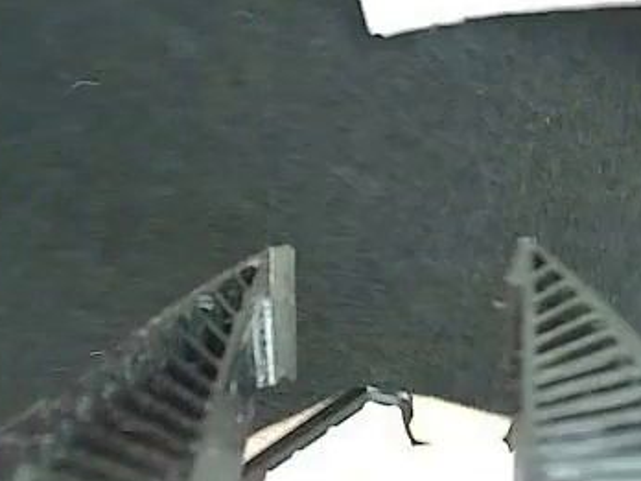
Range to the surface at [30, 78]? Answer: 0.193 m
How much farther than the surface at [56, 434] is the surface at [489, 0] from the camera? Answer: 0.089 m
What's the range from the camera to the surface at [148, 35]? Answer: 0.185 m
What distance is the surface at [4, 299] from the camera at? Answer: 0.223 m
